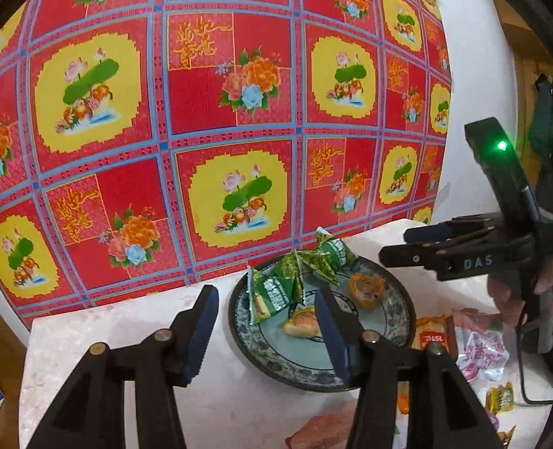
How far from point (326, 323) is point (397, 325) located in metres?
0.13

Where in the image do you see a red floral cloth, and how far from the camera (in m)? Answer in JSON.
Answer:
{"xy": [237, 125], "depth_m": 0.214}

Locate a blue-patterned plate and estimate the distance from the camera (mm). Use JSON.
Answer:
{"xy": [399, 328], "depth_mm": 171}

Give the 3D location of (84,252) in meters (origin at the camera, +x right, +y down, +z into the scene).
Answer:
(-0.207, 0.029, 0.184)

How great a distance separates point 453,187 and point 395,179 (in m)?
0.36

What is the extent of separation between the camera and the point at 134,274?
225mm

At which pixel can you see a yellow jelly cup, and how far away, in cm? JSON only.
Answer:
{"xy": [303, 323], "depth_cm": 17.4}

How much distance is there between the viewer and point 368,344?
0.07 metres

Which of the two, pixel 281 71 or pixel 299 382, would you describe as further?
pixel 281 71

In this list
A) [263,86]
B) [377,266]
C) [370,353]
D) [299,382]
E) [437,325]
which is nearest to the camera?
[370,353]

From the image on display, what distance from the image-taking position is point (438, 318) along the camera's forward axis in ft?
0.56

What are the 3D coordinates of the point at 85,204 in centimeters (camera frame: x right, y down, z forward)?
(-18.7, -2.1, 16.9)

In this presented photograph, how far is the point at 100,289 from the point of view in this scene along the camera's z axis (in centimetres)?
20.7

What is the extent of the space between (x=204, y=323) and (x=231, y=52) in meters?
0.23

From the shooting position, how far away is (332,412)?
0.12 m

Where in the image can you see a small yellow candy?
[500, 398]

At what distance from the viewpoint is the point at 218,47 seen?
0.548ft

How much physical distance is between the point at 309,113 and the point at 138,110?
0.597 feet

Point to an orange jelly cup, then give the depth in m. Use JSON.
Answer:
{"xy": [367, 289], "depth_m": 0.216}

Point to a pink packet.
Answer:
[323,434]

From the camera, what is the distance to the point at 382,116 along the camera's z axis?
293 mm

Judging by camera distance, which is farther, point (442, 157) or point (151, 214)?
point (442, 157)

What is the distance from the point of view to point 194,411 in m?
0.12
